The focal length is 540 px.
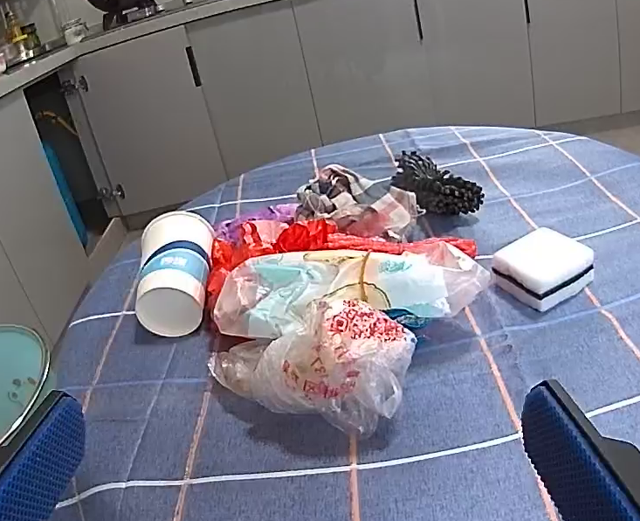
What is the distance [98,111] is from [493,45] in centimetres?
149.3

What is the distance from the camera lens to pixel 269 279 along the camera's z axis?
0.341m

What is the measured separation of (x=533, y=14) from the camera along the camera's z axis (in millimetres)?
1757

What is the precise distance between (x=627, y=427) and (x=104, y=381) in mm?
337

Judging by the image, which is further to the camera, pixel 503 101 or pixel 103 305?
pixel 503 101

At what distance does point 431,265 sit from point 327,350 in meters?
0.095

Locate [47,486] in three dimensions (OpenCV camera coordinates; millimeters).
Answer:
(-51, 43, 86)

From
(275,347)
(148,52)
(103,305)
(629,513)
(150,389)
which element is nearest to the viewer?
(629,513)

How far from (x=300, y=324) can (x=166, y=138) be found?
1.783 meters

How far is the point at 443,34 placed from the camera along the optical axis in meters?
1.787

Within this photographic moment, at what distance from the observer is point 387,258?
324 millimetres

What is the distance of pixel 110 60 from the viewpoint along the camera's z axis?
174.2cm

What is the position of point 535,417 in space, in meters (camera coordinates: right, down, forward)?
(0.044, 0.032, 0.101)

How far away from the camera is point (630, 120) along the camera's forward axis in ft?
6.587

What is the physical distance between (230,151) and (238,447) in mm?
1774

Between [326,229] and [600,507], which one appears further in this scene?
[326,229]

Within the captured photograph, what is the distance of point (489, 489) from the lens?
235 mm

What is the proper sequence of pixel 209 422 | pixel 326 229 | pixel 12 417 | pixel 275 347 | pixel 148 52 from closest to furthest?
1. pixel 275 347
2. pixel 209 422
3. pixel 326 229
4. pixel 12 417
5. pixel 148 52

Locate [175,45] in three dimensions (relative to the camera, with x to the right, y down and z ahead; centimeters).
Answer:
(-50.3, -75.1, 174.2)

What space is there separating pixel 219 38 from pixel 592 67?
1454mm

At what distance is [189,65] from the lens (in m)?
1.783

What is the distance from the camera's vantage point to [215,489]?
0.265m
